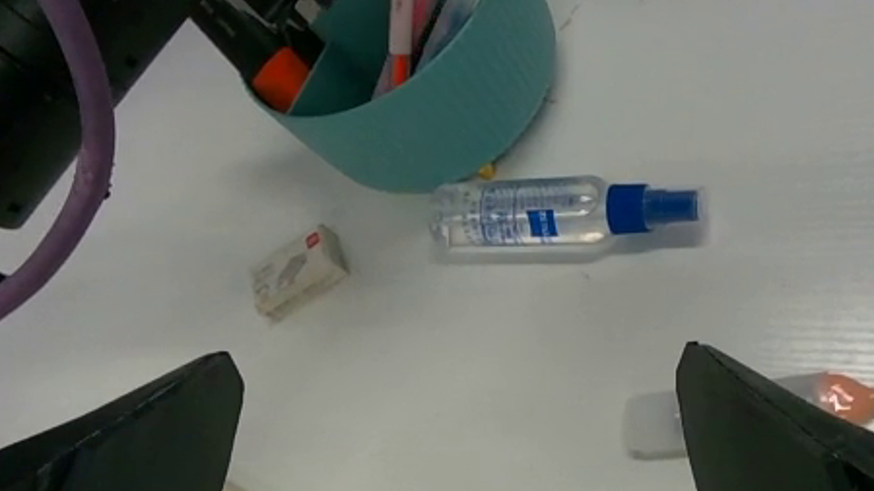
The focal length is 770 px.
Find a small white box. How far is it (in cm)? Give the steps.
Location: (298, 270)
Endpoints: (252, 299), (340, 246)
Size in the image = sqrt((340 - 252)^2 + (299 - 246)^2) = 103 px
Real size ≈ 5.8 cm
Distance from the camera = focal length * real size / size in the image = 770 * 5.8 / 103 = 43.4 cm
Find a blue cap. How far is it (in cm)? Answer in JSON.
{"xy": [630, 208], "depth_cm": 33.6}
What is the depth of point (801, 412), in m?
0.106
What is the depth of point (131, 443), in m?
0.104
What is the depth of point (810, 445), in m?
0.093
